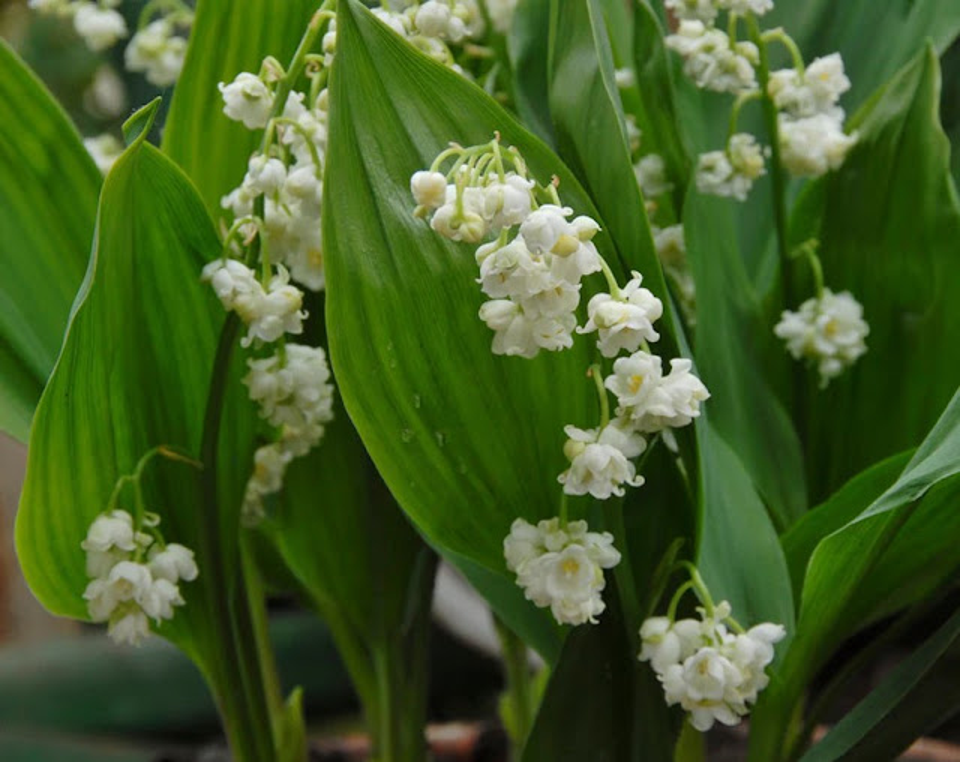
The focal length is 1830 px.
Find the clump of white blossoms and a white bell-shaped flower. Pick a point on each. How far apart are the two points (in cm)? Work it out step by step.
Clump of white blossoms: at (278, 258), depth ≈ 30.3 cm
White bell-shaped flower: at (825, 333), depth ≈ 33.3 cm
Offset across the image ≈ 9.7 cm
Depth offset = 33.3 − 30.3 = 3.0 cm
Distance = √(offset across the image² + depth offset²) = √(9.7² + 3.0²) = 10.2 cm
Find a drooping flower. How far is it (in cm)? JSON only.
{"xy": [710, 663], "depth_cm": 28.1}
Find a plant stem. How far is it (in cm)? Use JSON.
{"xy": [774, 161], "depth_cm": 33.7}
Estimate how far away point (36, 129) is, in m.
0.337
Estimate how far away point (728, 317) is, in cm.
34.5
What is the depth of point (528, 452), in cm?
30.5
